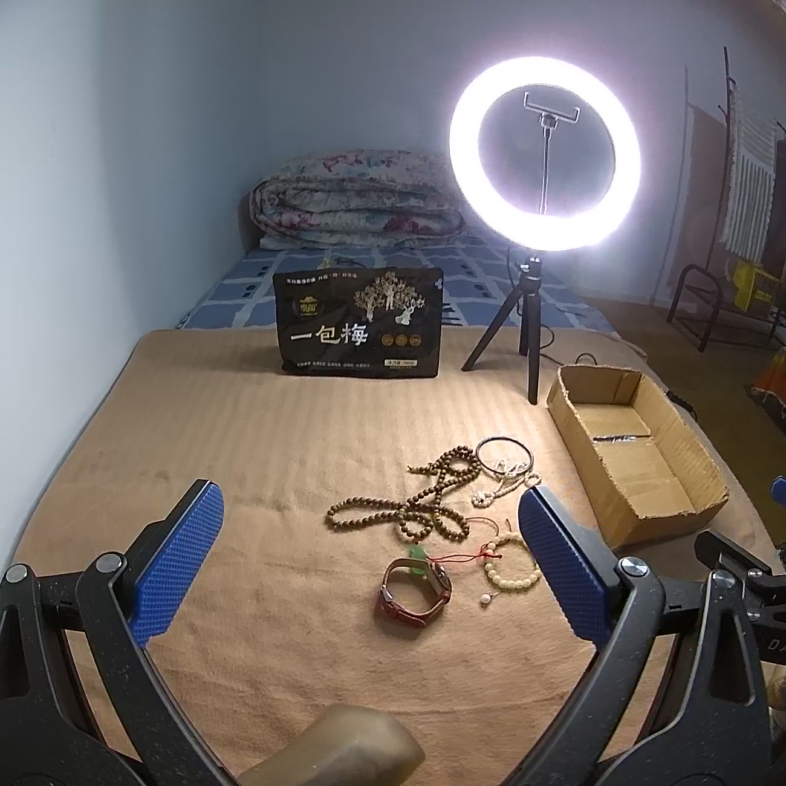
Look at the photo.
Q1. Which way along the image's horizontal axis does the black tripod at (525, 293) need to go to meet the dark snack bag at (343, 323)? Reply with left or right.
A1. Left.

Q2. is the dark snack bag at (343, 323) narrow enough for a gripper opening of 7 centimeters? (Y/N)
A2. N.

Q3. Considering the location of the watch at (434, 574), what displacement along the camera's left/right, up/down and forward/back would the dark snack bag at (343, 323) need to reach it?
A3. Right: 9.0 centimeters, down: 24.6 centimeters and back: 24.9 centimeters.

